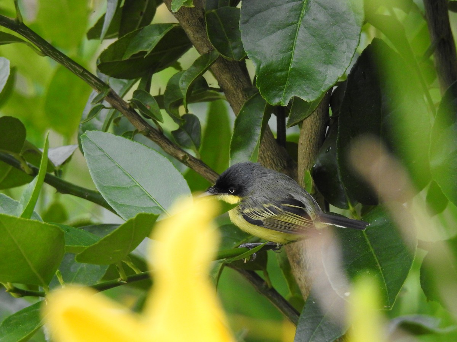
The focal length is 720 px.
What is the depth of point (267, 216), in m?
0.644
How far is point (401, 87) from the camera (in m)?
0.443
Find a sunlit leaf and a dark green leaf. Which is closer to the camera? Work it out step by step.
Sunlit leaf: at (132, 174), depth ≈ 40.8 cm
Dark green leaf: at (383, 118), depth ≈ 45.0 cm
Comparison: 40.8 < 45.0
Closer to the camera: sunlit leaf
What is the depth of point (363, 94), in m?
0.448
